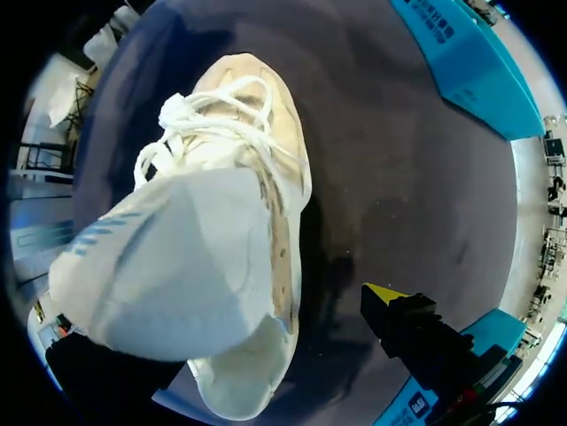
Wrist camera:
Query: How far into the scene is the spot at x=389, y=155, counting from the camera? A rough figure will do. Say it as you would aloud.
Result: One hundred seventy-three millimetres
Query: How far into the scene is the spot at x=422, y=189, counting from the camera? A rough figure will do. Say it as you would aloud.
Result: One hundred seventy-eight millimetres
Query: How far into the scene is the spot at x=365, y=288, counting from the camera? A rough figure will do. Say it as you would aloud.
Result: One hundred two millimetres
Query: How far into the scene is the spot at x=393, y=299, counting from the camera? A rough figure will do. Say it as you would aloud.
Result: Seventy-eight millimetres
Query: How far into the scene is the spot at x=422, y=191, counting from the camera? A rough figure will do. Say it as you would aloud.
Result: One hundred seventy-nine millimetres
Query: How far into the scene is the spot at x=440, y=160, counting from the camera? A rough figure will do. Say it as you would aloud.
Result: One hundred seventy-seven millimetres
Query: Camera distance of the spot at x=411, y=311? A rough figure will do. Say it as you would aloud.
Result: Sixty-one millimetres
